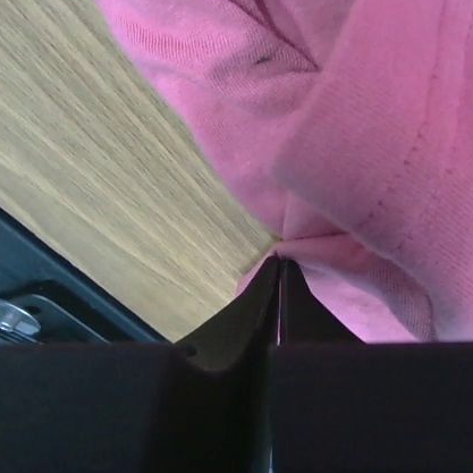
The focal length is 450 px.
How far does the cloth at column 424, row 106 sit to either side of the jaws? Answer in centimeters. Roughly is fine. right by 3
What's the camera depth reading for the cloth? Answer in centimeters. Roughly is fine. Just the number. 9
